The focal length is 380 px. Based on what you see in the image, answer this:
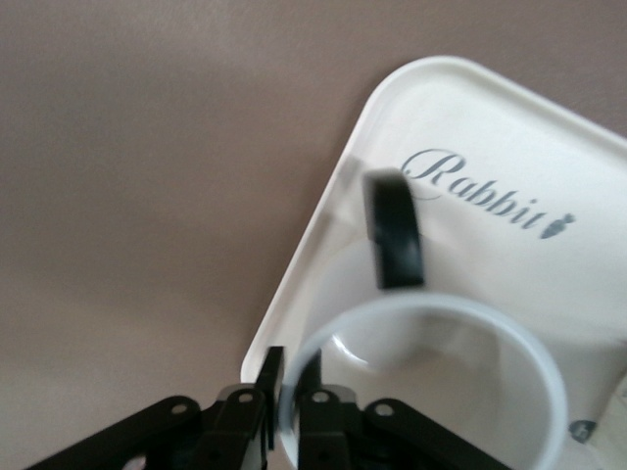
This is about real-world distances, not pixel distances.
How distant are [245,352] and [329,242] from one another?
8.9 cm

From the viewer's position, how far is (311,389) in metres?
0.125

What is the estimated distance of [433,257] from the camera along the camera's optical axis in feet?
0.639

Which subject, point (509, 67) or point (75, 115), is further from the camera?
point (75, 115)

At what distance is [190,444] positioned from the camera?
0.108 meters

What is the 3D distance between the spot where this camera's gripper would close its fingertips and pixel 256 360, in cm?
6.3

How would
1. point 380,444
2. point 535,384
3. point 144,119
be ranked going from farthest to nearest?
point 144,119 > point 535,384 > point 380,444

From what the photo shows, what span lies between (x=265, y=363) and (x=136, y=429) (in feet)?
0.176

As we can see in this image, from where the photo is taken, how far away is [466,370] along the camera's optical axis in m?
0.182

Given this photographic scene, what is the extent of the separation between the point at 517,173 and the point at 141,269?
209 millimetres

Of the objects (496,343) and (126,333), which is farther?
(126,333)

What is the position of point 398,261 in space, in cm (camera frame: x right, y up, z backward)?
(2.7, -0.7, -12.4)

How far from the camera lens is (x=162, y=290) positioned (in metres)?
0.224

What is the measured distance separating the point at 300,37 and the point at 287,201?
7.8cm

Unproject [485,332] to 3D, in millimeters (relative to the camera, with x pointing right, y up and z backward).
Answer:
(79, -44, -177)

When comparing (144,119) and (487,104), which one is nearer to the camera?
(487,104)

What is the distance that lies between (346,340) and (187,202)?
0.376 feet

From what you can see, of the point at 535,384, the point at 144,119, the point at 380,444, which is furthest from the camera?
the point at 144,119

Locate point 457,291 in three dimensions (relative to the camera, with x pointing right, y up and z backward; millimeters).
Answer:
(73, -27, -196)

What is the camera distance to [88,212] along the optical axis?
0.215m

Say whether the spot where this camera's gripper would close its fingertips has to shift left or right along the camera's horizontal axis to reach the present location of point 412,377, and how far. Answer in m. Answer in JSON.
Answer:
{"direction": "right", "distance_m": 0.061}

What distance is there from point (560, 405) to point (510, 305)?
0.061 metres

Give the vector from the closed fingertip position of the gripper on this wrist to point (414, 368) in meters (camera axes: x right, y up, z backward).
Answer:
(0.062, -0.007, -0.037)

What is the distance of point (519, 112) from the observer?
0.172 meters

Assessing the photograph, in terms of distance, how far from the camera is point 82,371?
0.818ft

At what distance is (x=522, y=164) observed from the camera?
17.9 cm

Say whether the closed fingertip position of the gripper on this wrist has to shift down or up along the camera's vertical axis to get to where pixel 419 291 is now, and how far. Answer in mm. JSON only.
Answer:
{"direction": "up", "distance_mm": 45}
